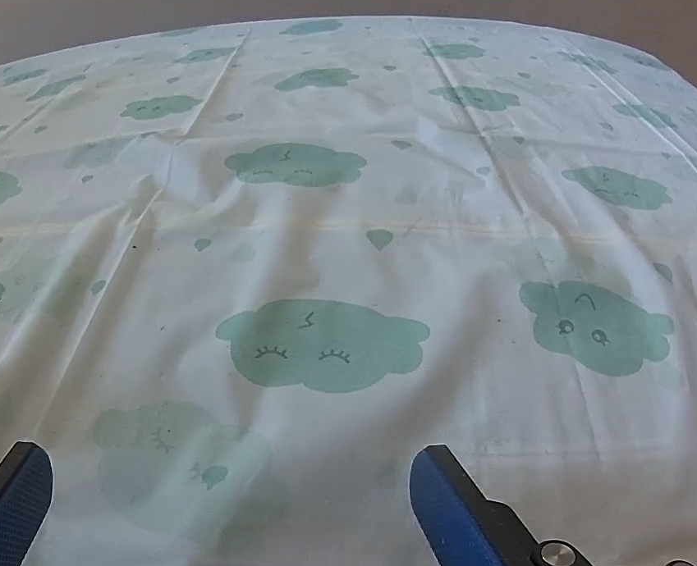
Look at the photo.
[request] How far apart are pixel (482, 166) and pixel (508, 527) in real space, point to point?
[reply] 0.214m
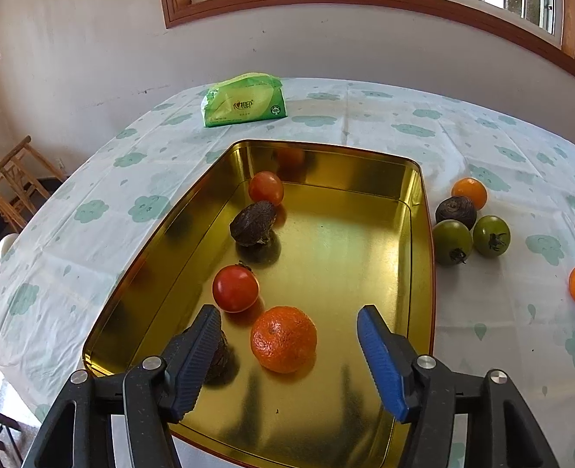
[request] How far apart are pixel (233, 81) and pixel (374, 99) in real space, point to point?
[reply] 0.272m
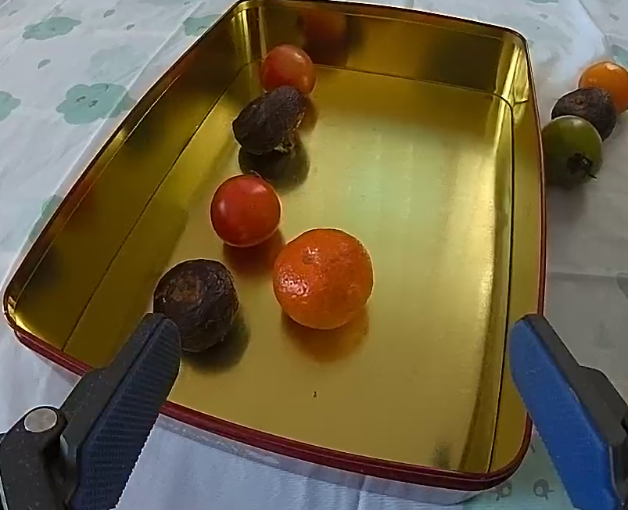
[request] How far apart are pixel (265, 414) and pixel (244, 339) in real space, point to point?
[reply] 0.033m
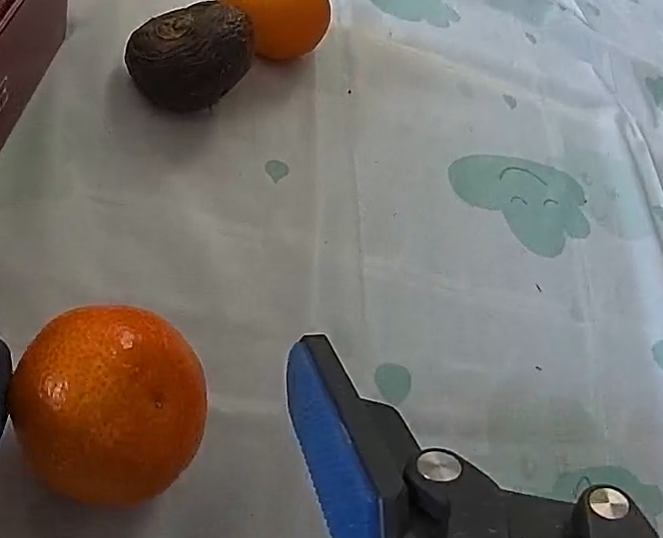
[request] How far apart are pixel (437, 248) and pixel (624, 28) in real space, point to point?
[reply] 0.280m
